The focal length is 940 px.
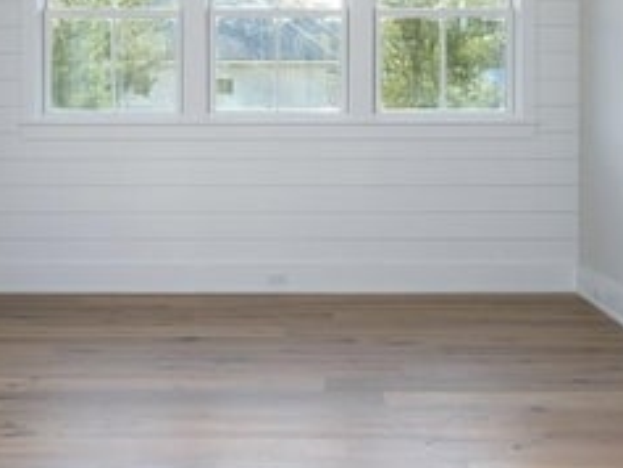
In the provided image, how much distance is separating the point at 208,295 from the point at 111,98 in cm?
132

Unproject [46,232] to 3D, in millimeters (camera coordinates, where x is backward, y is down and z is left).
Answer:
(-5658, -15, 1597)

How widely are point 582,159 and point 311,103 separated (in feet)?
5.36

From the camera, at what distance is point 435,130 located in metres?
5.64

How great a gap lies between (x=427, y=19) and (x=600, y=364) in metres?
2.35

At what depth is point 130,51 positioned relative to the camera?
5.60 m

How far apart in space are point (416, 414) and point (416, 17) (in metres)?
2.82

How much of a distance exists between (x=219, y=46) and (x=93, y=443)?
2.97 m

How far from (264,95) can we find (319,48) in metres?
0.44

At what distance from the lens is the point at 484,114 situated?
5677 millimetres

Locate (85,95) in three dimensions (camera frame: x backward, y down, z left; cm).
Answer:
(-564, -84, 138)

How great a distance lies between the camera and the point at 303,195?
5684 mm

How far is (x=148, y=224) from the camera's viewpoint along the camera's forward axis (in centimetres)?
567

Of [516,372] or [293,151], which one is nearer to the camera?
[516,372]

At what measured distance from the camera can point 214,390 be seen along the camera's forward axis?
12.6ft

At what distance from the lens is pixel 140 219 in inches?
223

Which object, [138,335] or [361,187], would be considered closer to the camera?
[138,335]

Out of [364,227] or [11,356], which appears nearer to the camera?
[11,356]

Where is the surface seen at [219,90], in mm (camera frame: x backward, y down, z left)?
(-5630, -869, 558)

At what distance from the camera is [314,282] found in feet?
18.8

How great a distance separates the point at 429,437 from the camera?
11.0ft
